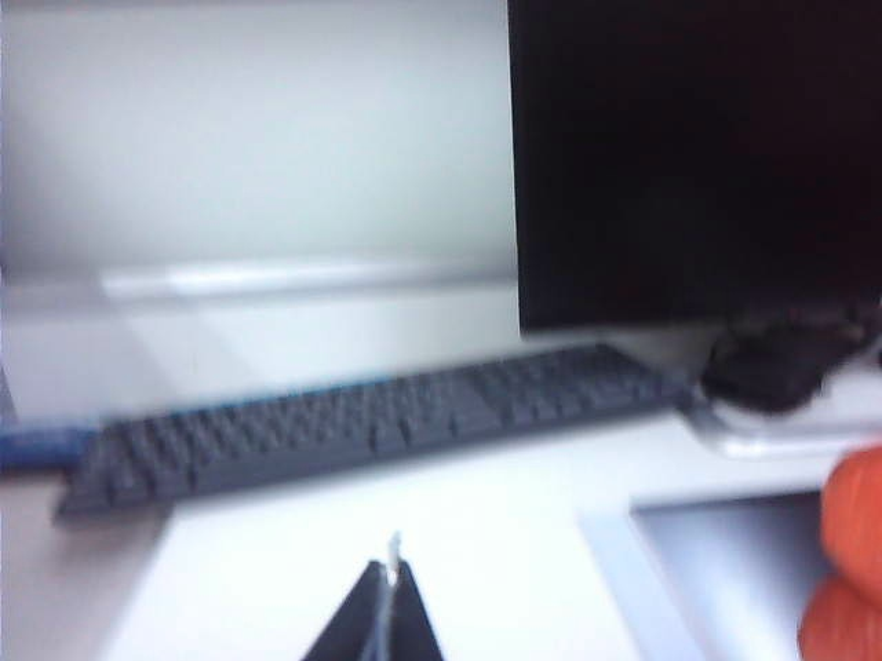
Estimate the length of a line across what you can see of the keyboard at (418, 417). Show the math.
True size ≈ 44.2 cm
Opposite edges: (69, 474), (666, 377)
Size in pixels = sqrt((666 - 69)^2 + (474 - 377)^2) = 605 px
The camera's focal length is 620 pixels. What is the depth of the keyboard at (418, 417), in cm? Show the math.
Depth = focal length * true size / size in pixels = 620 * 44.2 / 605 = 45.3 cm
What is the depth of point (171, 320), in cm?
58.5
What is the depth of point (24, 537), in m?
0.390
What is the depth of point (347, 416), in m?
0.479
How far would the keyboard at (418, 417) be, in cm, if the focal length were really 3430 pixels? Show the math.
Depth = focal length * true size / size in pixels = 3430 * 44.2 / 605 = 250.6 cm
